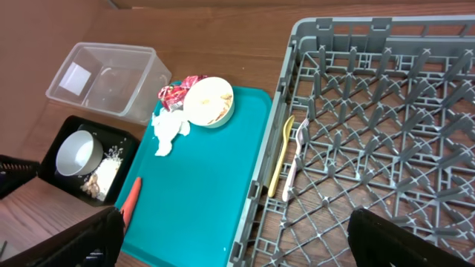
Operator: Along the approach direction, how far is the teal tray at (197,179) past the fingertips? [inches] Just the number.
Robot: 14.1
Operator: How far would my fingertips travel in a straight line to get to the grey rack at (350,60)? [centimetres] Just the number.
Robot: 43.5
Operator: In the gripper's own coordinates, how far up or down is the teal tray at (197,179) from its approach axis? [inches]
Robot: down 9.3
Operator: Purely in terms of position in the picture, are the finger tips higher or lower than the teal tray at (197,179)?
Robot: lower
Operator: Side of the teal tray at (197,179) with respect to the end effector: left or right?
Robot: left
